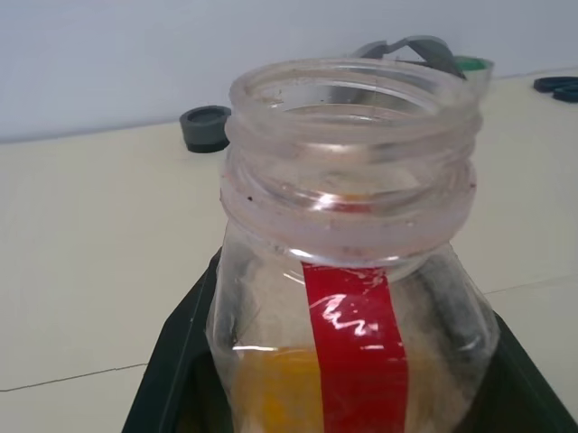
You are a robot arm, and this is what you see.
The point at (35,400) lies at roughly 0.195 meters from the camera.
The camera is separated from the point at (52,389) by 0.201 meters.
The distance between the camera and the point at (205,354) comes out to 0.062 meters.
The range from the camera to the point at (537,390) is 0.061 meters.
The actual distance between the point at (52,389) and the point at (205,354) is close to 0.198 meters.
The distance between the camera and the point at (211,361) comes out to 0.063 meters.
Along the camera's viewing axis, the point at (219,382) is 0.065 meters out.
Seen from the camera, the point at (230,386) lies at a depth of 0.065 meters.
